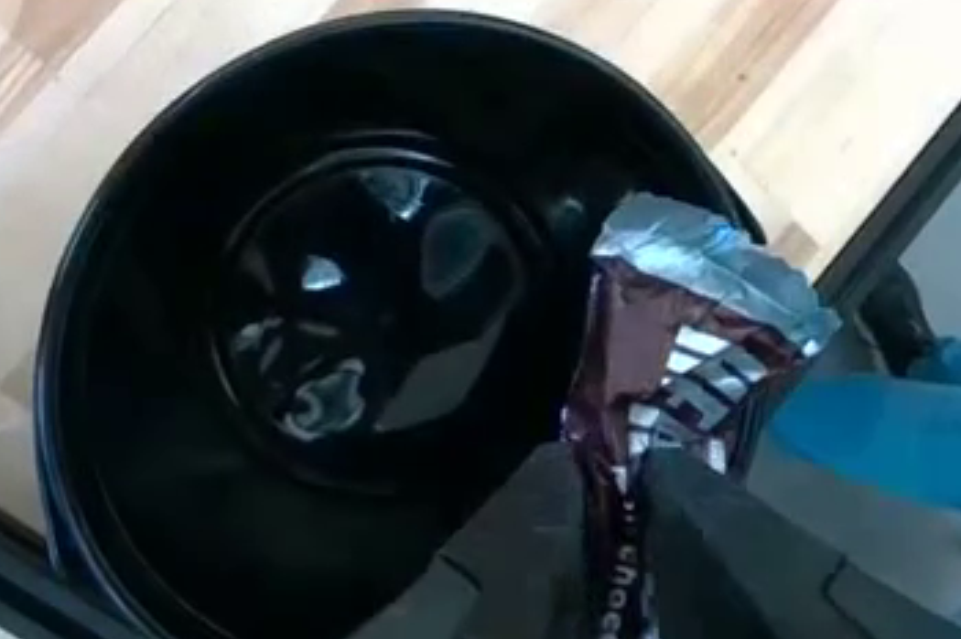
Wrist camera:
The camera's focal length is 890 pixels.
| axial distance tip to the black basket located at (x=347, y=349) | 15 cm. |
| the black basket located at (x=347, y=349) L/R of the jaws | Left. |
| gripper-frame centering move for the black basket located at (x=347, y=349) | Left by 7 cm, down by 4 cm. |
